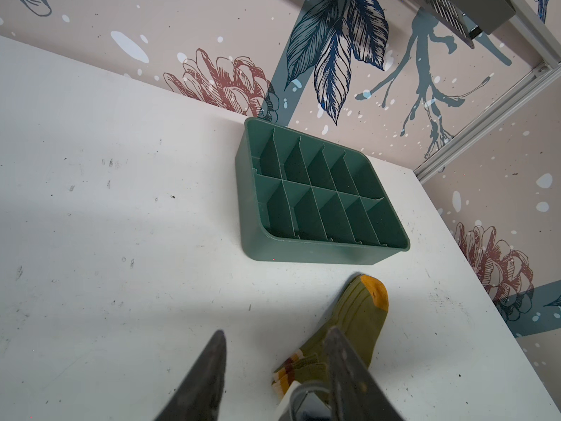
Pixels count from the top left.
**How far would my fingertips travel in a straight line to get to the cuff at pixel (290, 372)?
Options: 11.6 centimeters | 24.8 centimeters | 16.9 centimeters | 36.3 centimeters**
24.8 centimeters

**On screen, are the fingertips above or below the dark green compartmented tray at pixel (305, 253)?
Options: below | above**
below

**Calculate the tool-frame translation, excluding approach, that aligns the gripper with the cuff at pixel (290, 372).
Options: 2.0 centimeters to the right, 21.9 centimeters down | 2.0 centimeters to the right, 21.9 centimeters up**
2.0 centimeters to the right, 21.9 centimeters down

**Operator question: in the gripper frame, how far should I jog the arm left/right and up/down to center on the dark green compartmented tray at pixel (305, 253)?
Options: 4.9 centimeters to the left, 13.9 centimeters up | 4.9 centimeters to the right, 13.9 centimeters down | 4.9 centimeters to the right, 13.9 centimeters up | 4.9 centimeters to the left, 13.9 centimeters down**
4.9 centimeters to the right, 13.9 centimeters down

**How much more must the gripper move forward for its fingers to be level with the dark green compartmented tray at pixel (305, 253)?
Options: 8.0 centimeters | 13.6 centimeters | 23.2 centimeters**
23.2 centimeters

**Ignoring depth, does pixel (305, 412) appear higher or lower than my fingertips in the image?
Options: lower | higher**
lower

